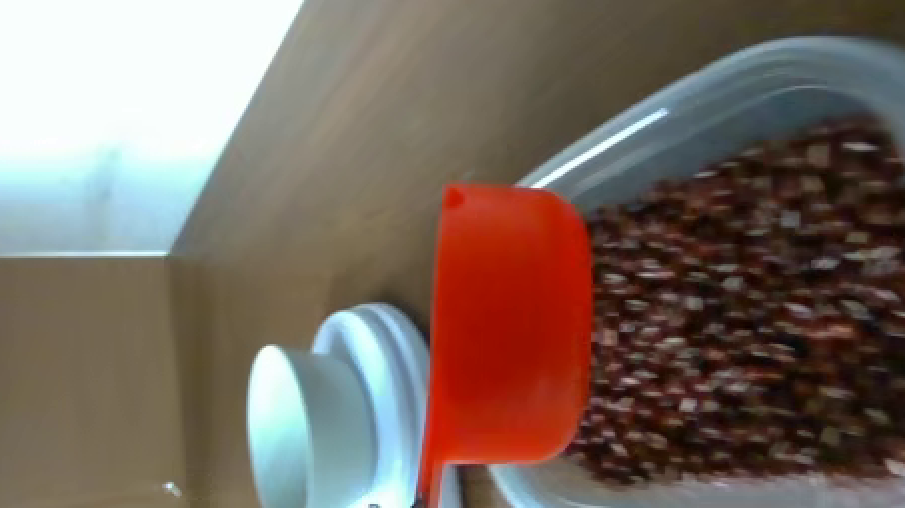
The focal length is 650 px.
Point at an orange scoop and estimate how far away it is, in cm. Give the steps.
Pixel: (511, 275)
Edges: (501, 462), (522, 189)
Apparent size = sqrt((522 - 501)^2 + (462 - 189)^2) = 274 px
Actual size: about 4.8 cm
Depth = focal length * actual size / apparent size = 650 * 4.8 / 274 = 11.4 cm
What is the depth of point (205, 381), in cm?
95.9
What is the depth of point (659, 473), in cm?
19.9
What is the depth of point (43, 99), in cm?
66.4
